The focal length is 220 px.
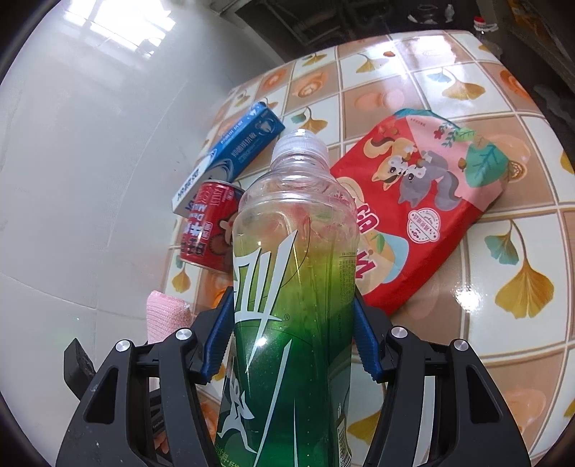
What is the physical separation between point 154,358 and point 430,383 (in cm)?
15.5

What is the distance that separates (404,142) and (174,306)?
277mm

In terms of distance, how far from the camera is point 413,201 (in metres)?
0.143

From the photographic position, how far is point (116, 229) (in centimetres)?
31.9

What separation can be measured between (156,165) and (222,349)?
0.461m

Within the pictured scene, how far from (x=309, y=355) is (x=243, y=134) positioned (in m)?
0.265

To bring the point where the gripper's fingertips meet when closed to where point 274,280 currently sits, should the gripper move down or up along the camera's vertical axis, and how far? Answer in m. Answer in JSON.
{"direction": "up", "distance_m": 0.020}

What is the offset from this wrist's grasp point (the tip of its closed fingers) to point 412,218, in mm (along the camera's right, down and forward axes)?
(85, -51, 11)

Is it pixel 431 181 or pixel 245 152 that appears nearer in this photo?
pixel 431 181

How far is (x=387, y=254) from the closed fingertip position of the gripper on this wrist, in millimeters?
72

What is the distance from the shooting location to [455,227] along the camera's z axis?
4.55 inches

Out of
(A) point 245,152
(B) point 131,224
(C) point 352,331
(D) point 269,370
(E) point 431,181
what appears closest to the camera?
(D) point 269,370

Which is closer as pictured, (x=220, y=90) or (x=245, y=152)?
(x=245, y=152)

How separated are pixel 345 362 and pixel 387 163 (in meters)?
0.155

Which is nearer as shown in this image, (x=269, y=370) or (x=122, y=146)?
(x=269, y=370)

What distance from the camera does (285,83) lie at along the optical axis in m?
0.326

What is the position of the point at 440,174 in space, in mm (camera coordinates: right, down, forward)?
(107, -47, 129)

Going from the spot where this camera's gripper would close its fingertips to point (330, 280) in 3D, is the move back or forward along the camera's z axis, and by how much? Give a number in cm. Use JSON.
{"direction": "back", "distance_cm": 4.0}

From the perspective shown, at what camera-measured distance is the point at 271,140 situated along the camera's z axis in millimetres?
279

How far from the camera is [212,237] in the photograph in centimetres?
20.9

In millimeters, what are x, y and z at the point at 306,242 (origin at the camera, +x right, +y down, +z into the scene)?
(6, 2, 88)

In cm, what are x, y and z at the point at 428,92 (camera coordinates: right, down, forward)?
(13.9, -14.9, 15.5)

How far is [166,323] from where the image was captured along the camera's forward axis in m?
0.205

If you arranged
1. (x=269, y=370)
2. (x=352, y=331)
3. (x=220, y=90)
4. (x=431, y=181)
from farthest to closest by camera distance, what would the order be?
(x=220, y=90), (x=431, y=181), (x=352, y=331), (x=269, y=370)

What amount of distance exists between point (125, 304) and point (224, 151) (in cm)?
32.8

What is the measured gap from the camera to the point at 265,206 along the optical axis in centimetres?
9.5

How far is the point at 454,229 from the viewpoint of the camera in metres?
0.116
